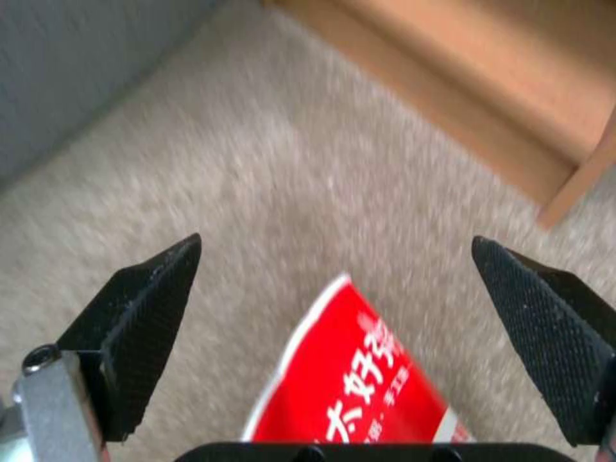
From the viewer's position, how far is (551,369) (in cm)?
8.4

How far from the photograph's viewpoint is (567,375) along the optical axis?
0.08 m

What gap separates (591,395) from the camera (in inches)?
2.89

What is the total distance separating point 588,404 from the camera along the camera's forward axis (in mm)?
74

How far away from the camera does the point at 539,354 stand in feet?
0.29

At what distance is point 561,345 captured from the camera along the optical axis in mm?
81

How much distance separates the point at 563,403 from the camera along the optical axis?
3.13 inches

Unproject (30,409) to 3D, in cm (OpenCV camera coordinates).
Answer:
(-5.3, 2.6, 5.9)

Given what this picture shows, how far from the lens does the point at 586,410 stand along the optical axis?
7.4cm

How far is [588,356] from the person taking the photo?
7.4 cm
